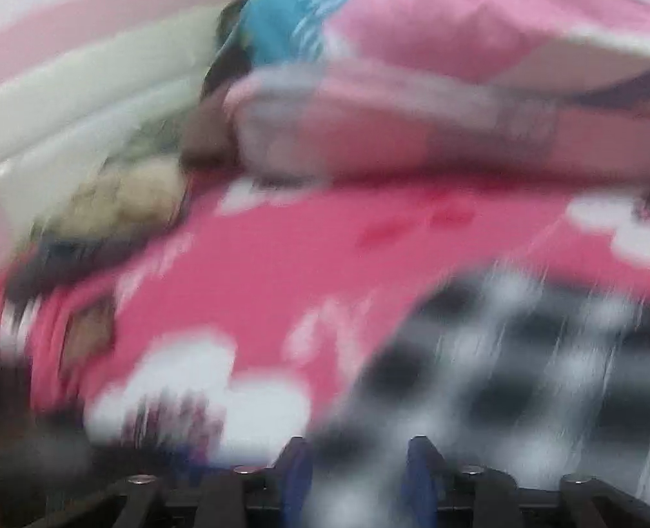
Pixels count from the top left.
Between the spot at pixel (166, 84) and the spot at pixel (373, 255), the more distant from the lens is the spot at pixel (166, 84).
From where the picture was taken, the spot at pixel (575, 525) is about 61 millimeters away.
Relative to the camera, the spot at pixel (286, 378) sits at a depth of 345 millimeters.
Measured from the camera, the spot at pixel (326, 251) is 521 millimeters away.
When the spot at pixel (212, 323) and the spot at pixel (231, 369) are compared by distance to the camera, the closer is the spot at pixel (231, 369).
In the real scene, the spot at pixel (326, 251) and the spot at pixel (575, 525) are separated by 464 millimeters, point to point.
The estimated distance from the spot at pixel (286, 378) to the spot at pixel (166, 84) is 1142 millimeters.
The vector from the spot at pixel (212, 323) to the spot at pixel (373, 255) has a length of 172 millimeters.
